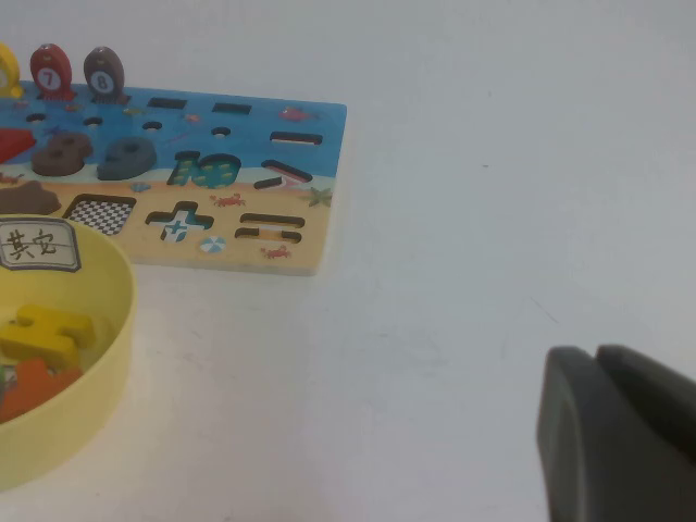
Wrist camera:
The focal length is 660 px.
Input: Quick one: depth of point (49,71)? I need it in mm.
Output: 443
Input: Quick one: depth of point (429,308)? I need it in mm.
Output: 314
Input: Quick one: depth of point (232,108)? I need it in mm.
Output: 455
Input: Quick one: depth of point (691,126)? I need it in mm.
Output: 455
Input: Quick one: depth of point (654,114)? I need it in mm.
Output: 468
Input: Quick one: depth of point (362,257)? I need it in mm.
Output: 343
